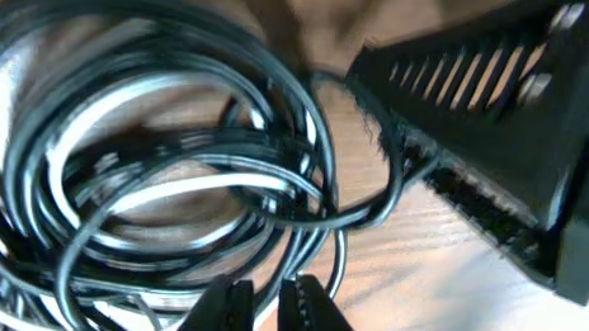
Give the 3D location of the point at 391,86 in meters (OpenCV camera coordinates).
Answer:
(0.028, -0.023, 0.123)

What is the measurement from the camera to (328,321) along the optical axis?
0.072 meters

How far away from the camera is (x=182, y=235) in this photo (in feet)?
0.527

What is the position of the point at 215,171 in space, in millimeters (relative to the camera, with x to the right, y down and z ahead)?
(-28, 2, 143)

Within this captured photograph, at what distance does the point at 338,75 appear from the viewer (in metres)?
0.147

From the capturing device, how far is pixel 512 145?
0.287 feet

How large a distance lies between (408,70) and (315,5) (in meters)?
0.041

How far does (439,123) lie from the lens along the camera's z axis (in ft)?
0.345

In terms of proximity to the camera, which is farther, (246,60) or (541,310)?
(541,310)

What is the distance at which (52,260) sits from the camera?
12.9 cm

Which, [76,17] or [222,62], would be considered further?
[222,62]

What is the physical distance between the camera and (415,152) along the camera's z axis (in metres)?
0.148

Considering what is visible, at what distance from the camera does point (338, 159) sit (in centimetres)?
18.3

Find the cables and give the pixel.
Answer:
[131, 165]

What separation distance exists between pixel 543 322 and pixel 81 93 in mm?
508

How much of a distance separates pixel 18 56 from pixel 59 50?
10mm

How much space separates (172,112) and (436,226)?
0.587 ft

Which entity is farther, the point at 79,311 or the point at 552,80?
the point at 79,311
